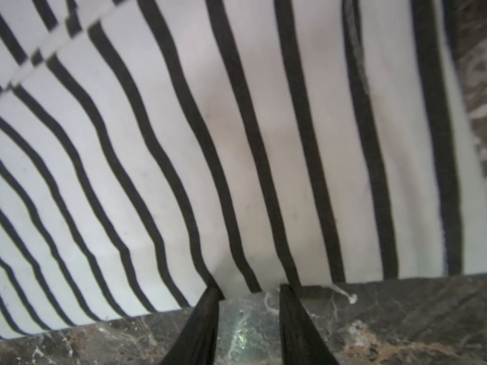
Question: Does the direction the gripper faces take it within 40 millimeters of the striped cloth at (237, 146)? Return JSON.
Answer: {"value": false}

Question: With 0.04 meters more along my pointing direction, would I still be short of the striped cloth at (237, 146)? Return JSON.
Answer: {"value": false}

